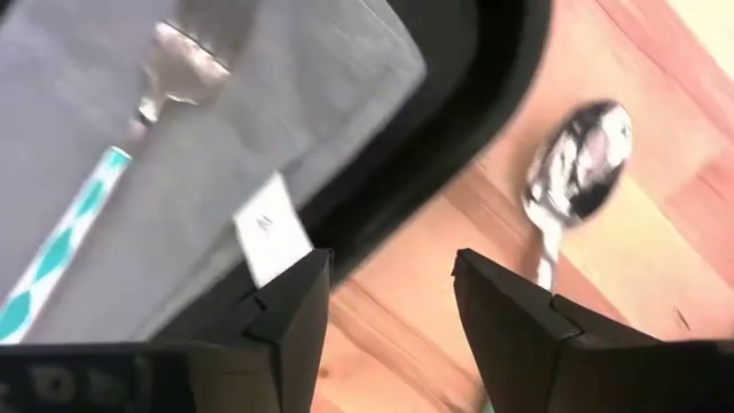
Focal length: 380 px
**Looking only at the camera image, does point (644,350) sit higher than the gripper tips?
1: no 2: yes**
1

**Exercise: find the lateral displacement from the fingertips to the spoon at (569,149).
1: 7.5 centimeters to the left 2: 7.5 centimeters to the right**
2

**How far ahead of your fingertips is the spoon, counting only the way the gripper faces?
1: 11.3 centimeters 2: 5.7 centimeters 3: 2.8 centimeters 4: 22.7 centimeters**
2

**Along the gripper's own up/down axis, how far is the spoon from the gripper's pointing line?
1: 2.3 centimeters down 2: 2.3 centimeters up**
2

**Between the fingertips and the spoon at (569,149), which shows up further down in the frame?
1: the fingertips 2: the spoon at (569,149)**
1

